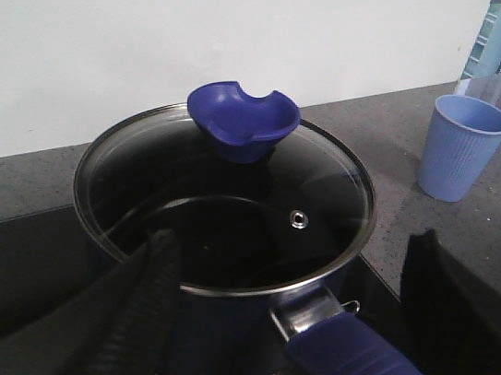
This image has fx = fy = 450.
Length of the light blue ribbed cup in mm? A rough figure will do.

121

Looking at this photo, what's the depth of the light blue ribbed cup in mm? A rough figure will do.

488

